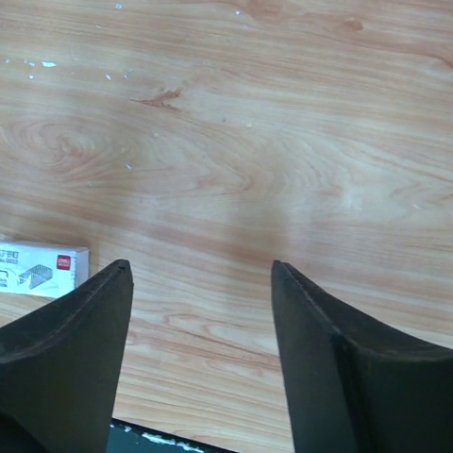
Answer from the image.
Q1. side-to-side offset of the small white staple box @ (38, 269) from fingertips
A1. Left 9.1 centimeters.

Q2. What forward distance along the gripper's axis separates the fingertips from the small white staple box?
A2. Around 4.9 centimeters.

